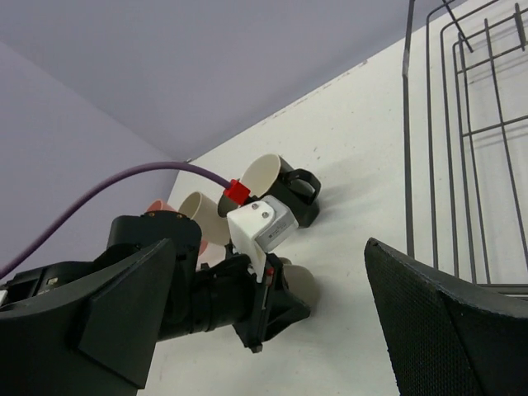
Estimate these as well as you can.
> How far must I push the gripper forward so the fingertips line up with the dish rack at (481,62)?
33.1 centimetres
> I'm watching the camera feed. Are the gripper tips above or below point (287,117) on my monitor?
below
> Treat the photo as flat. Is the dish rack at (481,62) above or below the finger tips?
above
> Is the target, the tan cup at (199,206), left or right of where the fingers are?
left
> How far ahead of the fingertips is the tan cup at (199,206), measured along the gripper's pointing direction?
26.9 centimetres
